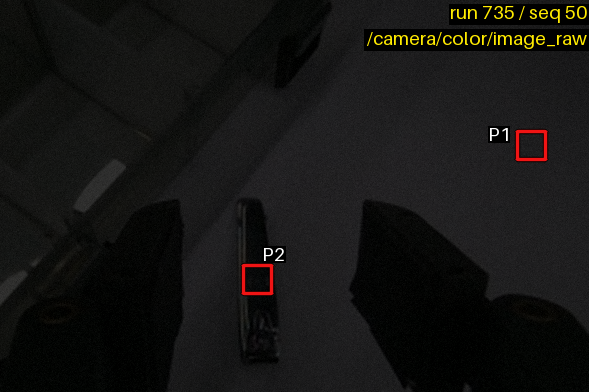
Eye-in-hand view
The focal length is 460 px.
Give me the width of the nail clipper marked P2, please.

0.5 in

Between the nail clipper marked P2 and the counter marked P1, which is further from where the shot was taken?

The counter

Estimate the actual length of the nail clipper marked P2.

2.2 in

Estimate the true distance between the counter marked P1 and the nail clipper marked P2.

5.4 in

